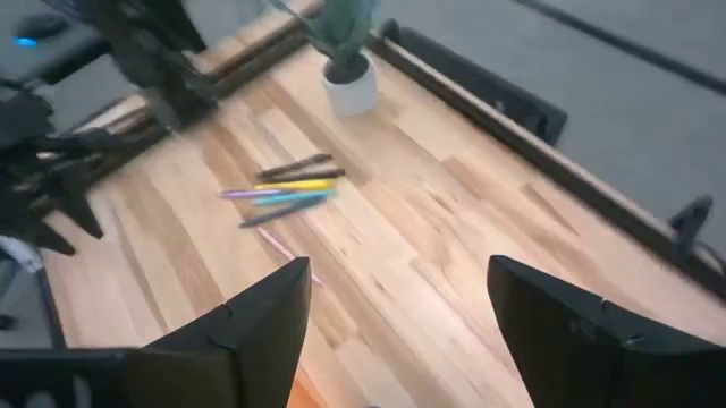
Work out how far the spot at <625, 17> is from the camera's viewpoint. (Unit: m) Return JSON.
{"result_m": 1.920}
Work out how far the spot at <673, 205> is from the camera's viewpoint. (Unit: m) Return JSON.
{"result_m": 1.399}
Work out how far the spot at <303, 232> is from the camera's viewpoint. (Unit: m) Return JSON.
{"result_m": 0.581}
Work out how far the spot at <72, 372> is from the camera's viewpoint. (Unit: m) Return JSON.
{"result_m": 0.036}
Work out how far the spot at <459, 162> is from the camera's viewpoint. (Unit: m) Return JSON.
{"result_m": 0.595}
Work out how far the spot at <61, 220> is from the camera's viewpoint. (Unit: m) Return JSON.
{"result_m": 0.682}
